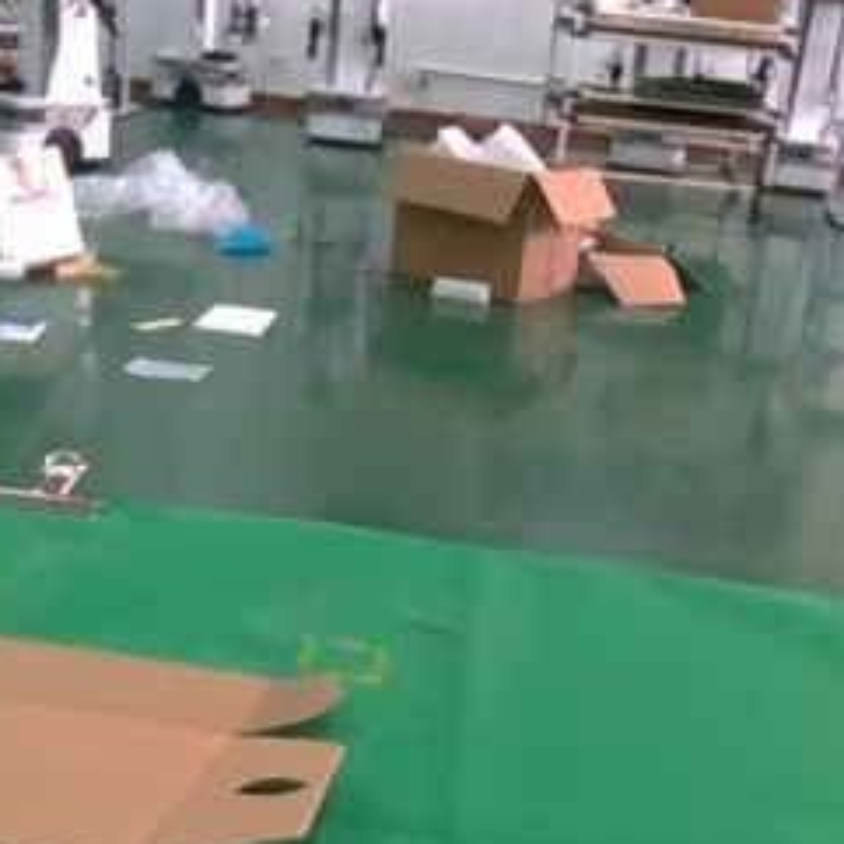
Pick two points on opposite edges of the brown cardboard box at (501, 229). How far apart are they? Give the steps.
True size ≈ 55.8 cm
Edges: (398, 216), (579, 240)
Size in pixels = √((579 - 398)² + (240 - 216)²) = 183 px
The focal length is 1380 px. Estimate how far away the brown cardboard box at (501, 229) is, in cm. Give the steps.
Distance = focal length × true size / size in pixels = 1380 × 55.8 / 183 = 420.8 cm
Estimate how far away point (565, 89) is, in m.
5.706
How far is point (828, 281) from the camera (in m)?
4.802
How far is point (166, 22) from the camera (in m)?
6.026
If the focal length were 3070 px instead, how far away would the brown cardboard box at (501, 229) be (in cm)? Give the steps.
Distance = focal length × true size / size in pixels = 3070 × 55.8 / 183 = 936.1 cm
